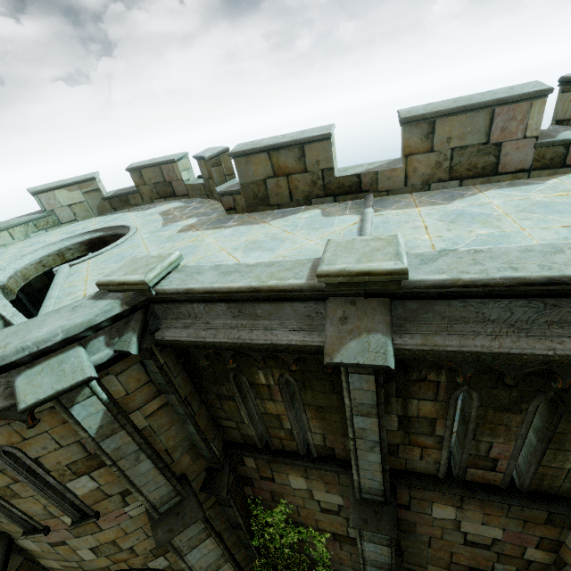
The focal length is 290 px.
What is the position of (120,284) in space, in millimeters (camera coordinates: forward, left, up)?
(4191, 2417, 20)

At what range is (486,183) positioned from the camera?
18.6 ft

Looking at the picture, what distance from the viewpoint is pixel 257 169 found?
6.69 m

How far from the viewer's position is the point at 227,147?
24.6 ft

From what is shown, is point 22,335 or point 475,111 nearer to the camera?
point 22,335

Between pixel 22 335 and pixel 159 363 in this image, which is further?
pixel 159 363

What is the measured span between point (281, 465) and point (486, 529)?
4235 millimetres

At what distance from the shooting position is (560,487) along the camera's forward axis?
4660mm

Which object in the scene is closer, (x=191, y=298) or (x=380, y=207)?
(x=191, y=298)

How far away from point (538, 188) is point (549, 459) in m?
4.41

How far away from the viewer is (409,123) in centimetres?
546

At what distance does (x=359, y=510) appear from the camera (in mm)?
5613

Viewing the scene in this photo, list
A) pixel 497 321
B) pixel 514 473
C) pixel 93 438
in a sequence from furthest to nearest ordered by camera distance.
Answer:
pixel 514 473 → pixel 93 438 → pixel 497 321

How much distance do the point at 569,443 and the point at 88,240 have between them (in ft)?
40.2

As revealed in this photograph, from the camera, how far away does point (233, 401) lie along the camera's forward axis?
19.0ft

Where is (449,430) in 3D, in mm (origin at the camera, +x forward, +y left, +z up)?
(4559, -2614, -2315)

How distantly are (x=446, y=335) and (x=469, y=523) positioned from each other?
199 inches

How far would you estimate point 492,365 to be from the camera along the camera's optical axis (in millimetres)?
3623

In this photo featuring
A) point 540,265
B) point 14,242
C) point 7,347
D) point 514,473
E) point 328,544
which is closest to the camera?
point 540,265

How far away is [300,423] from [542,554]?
5248mm

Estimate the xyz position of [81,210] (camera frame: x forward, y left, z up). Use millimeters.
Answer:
(11180, 7983, 2952)

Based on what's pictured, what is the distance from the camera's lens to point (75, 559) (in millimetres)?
6363

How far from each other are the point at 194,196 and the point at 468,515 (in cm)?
1162
